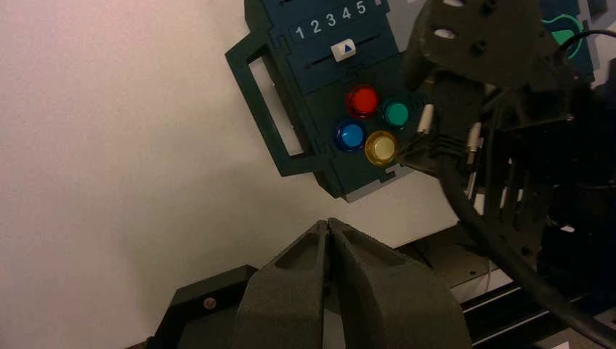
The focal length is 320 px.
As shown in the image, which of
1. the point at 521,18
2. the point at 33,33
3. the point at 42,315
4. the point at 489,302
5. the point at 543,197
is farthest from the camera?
the point at 489,302

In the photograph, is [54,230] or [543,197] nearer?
[543,197]

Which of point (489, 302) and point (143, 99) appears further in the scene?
point (489, 302)

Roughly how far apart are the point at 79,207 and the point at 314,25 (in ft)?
1.012

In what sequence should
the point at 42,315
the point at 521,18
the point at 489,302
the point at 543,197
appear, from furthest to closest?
the point at 489,302
the point at 42,315
the point at 543,197
the point at 521,18

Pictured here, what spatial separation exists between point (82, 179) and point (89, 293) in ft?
0.429

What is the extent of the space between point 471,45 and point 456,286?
0.425m

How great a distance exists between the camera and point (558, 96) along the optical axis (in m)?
0.160

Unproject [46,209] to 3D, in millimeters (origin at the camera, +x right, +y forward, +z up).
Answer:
(-277, 331, -36)

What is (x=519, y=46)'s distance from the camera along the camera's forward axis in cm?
12.5

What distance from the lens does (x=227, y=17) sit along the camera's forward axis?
33.3 cm

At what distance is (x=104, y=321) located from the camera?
35.8 centimetres

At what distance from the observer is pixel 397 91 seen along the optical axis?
29.0cm

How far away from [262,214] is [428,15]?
288mm

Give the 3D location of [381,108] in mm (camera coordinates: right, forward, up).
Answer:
(68, 289, 61)

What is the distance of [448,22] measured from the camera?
0.411ft

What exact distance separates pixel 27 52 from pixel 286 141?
10.62 inches

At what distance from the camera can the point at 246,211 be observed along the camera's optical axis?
0.368m

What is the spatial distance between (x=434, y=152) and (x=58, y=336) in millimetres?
446

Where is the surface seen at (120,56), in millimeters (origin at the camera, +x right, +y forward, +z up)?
(-192, 322, 123)

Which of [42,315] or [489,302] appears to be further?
[489,302]

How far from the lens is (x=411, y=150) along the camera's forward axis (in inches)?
9.94

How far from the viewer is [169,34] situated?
0.326 m
